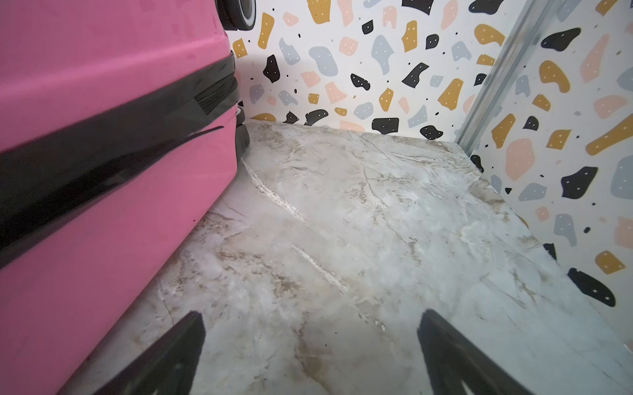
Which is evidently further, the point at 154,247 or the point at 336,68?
the point at 336,68

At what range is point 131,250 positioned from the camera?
14.8 centimetres

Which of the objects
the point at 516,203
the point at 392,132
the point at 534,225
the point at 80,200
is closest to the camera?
the point at 80,200

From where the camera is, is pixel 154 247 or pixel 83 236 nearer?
pixel 83 236

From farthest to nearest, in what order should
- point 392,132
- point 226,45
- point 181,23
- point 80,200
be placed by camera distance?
point 392,132 → point 226,45 → point 181,23 → point 80,200

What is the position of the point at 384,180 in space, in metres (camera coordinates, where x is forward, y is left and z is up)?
(0.328, -0.107, 0.022)

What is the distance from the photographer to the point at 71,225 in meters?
0.105

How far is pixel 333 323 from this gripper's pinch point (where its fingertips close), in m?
0.098

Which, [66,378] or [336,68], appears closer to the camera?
[66,378]

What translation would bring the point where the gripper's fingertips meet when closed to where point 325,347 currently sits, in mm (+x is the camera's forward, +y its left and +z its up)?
(72, -9, -56)

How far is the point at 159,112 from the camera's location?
138 millimetres

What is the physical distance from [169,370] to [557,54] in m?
0.519

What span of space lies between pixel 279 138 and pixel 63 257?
1.045ft

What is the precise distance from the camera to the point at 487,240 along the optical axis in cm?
26.1

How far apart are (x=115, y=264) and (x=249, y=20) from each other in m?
0.266

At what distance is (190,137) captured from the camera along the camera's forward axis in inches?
6.29

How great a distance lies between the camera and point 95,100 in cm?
10.6

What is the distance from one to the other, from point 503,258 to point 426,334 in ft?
0.734

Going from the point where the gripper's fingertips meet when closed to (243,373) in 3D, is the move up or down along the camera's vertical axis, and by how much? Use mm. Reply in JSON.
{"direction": "down", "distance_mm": 63}

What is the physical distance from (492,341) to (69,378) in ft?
0.962

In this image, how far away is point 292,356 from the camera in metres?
0.161

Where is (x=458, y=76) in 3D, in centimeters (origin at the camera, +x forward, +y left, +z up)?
(40.0, -26.5, 20.2)

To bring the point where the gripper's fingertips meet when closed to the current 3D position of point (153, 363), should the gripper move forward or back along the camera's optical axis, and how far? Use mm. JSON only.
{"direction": "back", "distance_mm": 28}

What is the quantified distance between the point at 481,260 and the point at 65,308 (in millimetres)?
334

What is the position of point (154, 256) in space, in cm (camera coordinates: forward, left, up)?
(17.4, 12.3, -4.4)

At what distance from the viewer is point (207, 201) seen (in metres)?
0.234

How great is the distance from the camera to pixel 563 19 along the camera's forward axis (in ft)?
1.006
